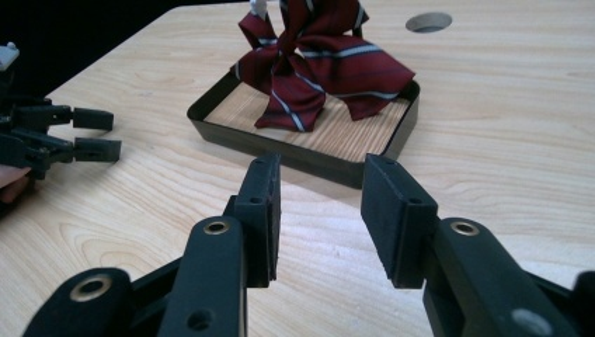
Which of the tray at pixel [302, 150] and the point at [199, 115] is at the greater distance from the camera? The point at [199, 115] is the farther one.
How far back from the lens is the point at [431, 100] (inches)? 10.3 inches, roughly.
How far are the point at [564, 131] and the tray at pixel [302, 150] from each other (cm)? I'd say 18.2 centimetres.
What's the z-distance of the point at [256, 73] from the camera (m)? The depth is 0.276 metres.
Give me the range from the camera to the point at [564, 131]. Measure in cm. That's 20.9 centimetres.
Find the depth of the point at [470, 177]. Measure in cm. The camera is 20.4 centimetres from the point at [470, 177].
